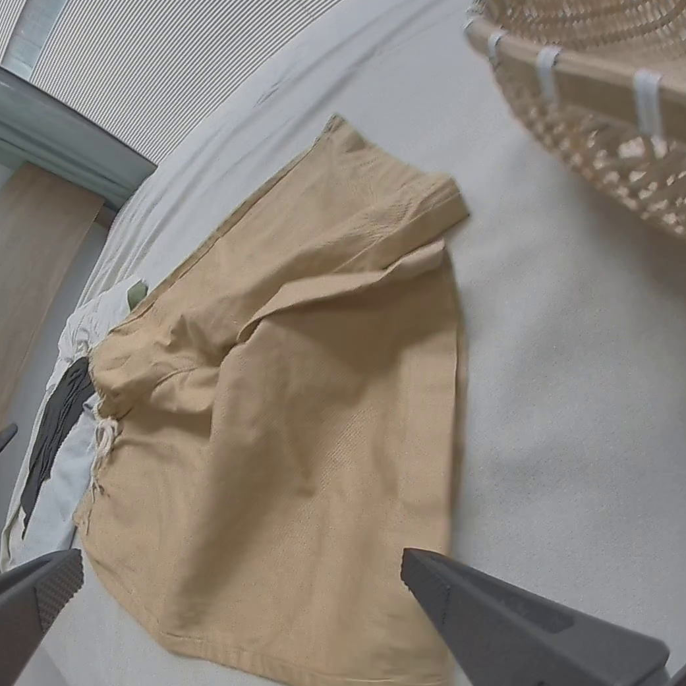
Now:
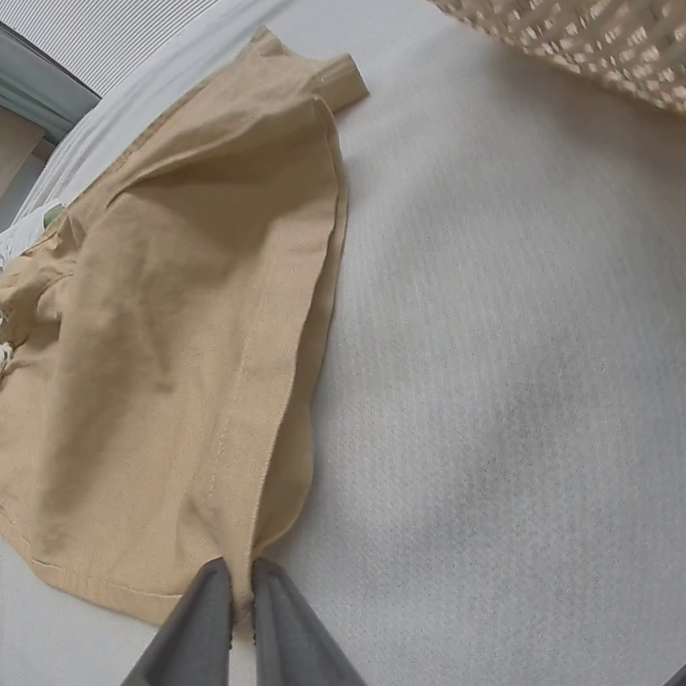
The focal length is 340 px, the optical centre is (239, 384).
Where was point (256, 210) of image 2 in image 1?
[387, 337]
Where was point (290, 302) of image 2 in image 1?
[436, 436]
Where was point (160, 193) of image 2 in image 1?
[296, 320]
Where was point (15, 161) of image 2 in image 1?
[80, 229]
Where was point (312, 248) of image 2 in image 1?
[443, 387]
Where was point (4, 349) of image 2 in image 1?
[111, 424]
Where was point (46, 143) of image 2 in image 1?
[106, 210]
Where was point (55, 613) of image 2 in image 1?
[194, 684]
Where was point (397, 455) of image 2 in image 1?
[524, 558]
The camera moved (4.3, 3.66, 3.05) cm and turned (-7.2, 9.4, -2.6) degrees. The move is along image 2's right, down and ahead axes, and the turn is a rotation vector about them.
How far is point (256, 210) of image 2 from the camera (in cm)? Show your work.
Match in image 1: (387, 337)
Lens distortion: too large to triangulate
Depth ≈ 14.6 cm
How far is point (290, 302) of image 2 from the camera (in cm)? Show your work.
Match in image 1: (436, 436)
Lens distortion: too large to triangulate
Depth ≈ 11.7 cm
